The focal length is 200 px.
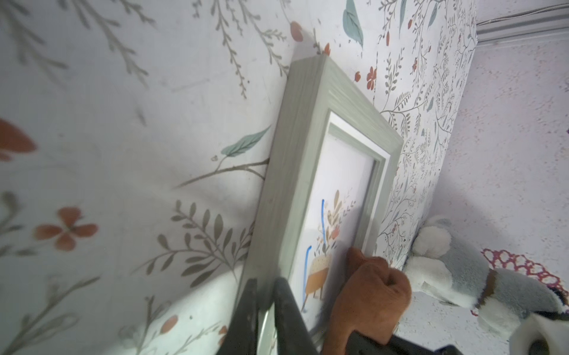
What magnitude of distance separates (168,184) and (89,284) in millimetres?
37

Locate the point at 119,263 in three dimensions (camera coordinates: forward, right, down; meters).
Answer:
(0.067, -0.051, 0.028)

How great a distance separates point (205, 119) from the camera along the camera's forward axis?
0.07m

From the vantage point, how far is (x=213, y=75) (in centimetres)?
7.4

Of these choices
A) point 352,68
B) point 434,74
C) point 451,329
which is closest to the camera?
point 352,68

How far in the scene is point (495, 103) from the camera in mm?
470

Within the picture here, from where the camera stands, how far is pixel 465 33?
0.36m

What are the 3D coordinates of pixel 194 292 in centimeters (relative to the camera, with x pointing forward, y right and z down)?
(8.7, -3.3, 4.8)

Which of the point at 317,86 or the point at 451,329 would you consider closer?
the point at 317,86

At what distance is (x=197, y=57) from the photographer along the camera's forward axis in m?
0.07

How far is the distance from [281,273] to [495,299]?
1.548 ft

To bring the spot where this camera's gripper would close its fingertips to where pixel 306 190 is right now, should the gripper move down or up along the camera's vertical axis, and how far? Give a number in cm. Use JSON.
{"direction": "up", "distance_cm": 4.4}

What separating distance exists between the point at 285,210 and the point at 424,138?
33.4 centimetres

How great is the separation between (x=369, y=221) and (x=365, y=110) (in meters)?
0.10

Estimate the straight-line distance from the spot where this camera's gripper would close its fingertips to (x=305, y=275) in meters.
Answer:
0.05

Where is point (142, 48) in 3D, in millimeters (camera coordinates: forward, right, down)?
(60, -39, -36)

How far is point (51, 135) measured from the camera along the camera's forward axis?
0.171ft

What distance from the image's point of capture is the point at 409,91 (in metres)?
0.23

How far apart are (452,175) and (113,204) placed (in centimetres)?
69.5

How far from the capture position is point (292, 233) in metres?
0.09

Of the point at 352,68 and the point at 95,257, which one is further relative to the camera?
the point at 352,68

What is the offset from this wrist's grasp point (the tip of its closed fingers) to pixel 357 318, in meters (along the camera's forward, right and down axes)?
(0.055, 0.065, 0.051)

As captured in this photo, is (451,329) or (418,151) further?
(451,329)

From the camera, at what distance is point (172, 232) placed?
0.252 feet

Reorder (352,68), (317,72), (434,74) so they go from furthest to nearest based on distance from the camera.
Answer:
(434,74), (352,68), (317,72)

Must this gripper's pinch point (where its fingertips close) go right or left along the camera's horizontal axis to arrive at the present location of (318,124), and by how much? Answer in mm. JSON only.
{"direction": "right", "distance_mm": 22}

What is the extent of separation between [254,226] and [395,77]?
0.20 metres
